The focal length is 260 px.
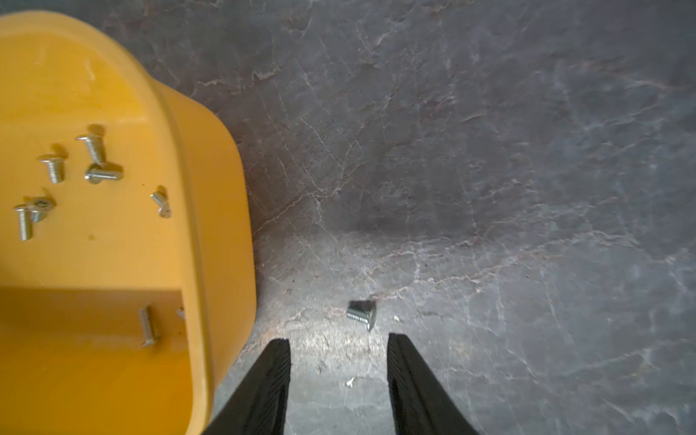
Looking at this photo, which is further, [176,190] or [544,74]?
[544,74]

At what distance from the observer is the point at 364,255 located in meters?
0.142

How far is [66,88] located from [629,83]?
0.842 ft

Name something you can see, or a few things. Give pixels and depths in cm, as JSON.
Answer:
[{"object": "lone screw", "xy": [361, 311], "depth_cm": 14.6}]

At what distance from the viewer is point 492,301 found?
5.41 inches

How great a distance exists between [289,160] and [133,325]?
0.149 metres

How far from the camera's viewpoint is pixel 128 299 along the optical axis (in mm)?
163

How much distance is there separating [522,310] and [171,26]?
235 mm

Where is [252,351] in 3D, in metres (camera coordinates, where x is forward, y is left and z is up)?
(0.160, 0.061, -0.079)

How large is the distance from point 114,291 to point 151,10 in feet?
0.529

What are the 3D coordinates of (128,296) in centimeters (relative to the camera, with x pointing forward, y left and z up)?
(16.2, 14.4, -4.8)

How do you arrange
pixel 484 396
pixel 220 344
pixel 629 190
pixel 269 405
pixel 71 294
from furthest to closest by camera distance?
pixel 71 294 > pixel 484 396 > pixel 629 190 > pixel 220 344 > pixel 269 405

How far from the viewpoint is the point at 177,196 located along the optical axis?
0.079m

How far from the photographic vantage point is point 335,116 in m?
0.132

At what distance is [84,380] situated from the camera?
146mm

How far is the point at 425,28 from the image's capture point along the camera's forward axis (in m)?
0.121

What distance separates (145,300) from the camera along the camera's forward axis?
6.34 inches

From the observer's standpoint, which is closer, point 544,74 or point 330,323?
point 544,74
